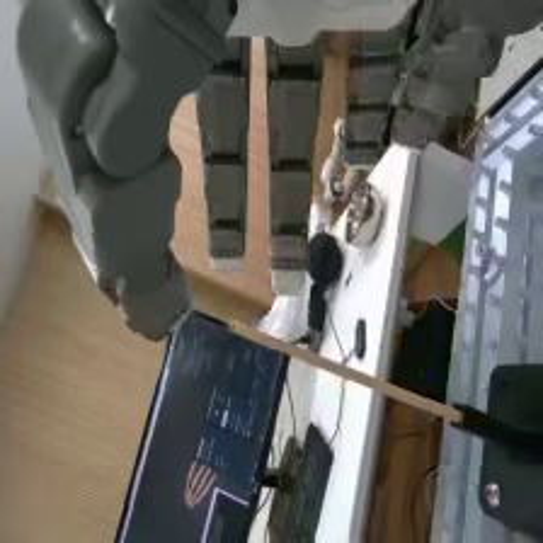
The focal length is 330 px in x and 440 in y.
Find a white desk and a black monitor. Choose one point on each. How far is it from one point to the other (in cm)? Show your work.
White desk: pixel (384, 219), depth: about 70.6 cm
Black monitor: pixel (202, 413), depth: about 87.6 cm
Difference across the image: about 56.0 cm
Depth difference = 87.6 - 70.6 = 17.0 cm
Straight-line distance = sqrt(difference across the image^2 + depth difference^2) = sqrt(56.0^2 + 17.0^2) = 58.5 cm
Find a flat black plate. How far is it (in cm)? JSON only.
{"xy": [517, 389], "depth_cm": 20.4}
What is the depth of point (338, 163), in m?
2.755
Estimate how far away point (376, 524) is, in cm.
170.9
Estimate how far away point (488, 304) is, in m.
0.270
